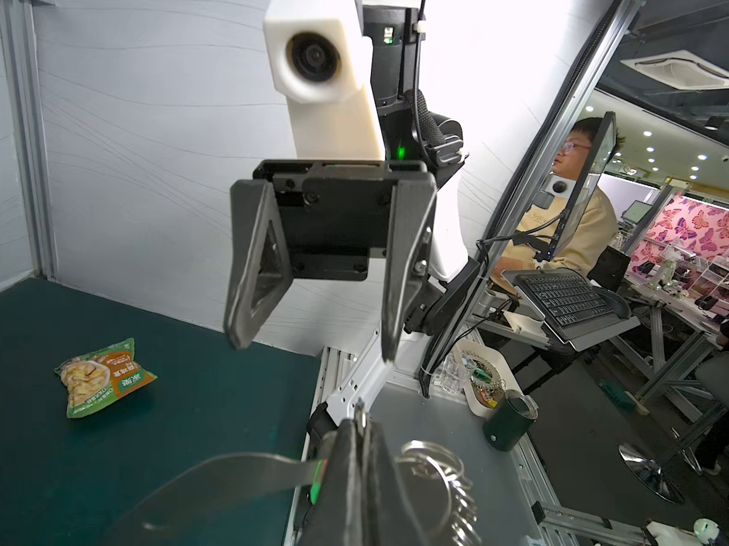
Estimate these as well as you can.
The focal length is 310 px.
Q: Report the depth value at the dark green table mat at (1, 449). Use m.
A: Approximately 0.457 m.
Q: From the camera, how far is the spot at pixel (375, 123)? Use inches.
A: Approximately 6.7 in.
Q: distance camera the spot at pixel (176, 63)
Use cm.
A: Approximately 58.9 cm.
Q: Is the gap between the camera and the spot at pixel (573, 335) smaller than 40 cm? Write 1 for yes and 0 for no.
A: 0
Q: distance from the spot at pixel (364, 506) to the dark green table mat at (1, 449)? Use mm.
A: Approximately 688 mm.
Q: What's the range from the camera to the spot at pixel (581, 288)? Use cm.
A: Approximately 76.1 cm.
